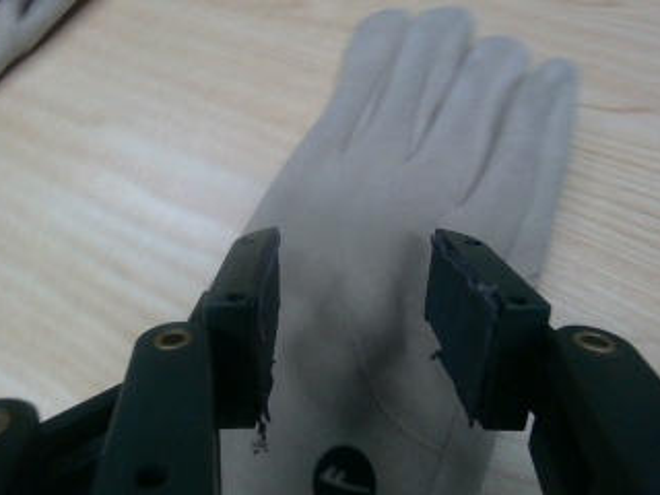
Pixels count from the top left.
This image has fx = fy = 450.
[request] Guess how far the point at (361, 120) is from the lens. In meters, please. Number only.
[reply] 0.165
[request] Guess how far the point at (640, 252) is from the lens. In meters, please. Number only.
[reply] 0.148
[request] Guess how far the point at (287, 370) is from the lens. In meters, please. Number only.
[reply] 0.107
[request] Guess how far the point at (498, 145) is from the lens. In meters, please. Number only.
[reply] 0.155
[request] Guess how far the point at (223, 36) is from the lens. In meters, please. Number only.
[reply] 0.186
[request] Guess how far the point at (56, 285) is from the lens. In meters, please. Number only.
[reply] 0.132
